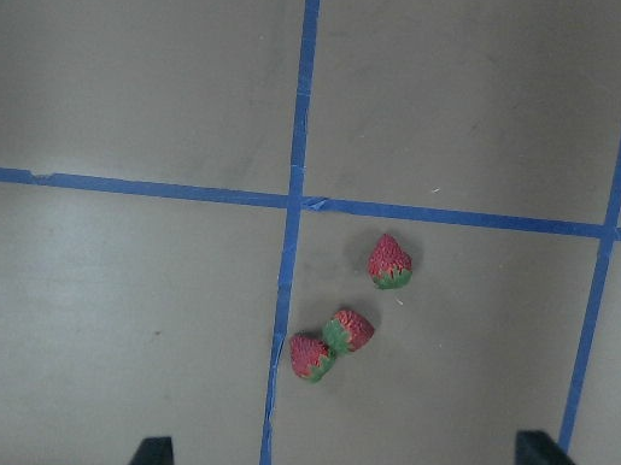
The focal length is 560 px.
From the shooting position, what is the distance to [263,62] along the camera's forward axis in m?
0.39

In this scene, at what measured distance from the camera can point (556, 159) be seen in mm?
412

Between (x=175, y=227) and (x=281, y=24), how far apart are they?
0.528 ft

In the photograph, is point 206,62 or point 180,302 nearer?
point 206,62

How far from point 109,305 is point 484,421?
30.7cm

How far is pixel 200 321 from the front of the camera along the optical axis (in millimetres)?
422

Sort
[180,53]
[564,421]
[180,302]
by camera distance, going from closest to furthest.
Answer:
[180,53]
[180,302]
[564,421]

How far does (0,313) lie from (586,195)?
17.50 inches

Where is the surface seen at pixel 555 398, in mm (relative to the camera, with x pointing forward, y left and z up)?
(446, -194, -132)

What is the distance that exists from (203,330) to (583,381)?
0.30 metres

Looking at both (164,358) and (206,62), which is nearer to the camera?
(206,62)

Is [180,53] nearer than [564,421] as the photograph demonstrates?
Yes

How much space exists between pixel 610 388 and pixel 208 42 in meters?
0.41

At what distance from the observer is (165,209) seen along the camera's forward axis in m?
0.41

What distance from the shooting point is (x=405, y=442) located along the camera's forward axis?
1.469ft

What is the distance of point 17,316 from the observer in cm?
41.4

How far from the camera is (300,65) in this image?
0.39m

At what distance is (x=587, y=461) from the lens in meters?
0.46

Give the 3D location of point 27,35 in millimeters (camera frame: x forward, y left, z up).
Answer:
(380, 193, 135)

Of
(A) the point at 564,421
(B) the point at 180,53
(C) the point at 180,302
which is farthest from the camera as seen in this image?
(A) the point at 564,421

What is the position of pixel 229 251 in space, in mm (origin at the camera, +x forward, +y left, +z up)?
(414, 60, -14)

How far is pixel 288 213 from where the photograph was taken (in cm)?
41.1

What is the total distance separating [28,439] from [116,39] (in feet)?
1.02
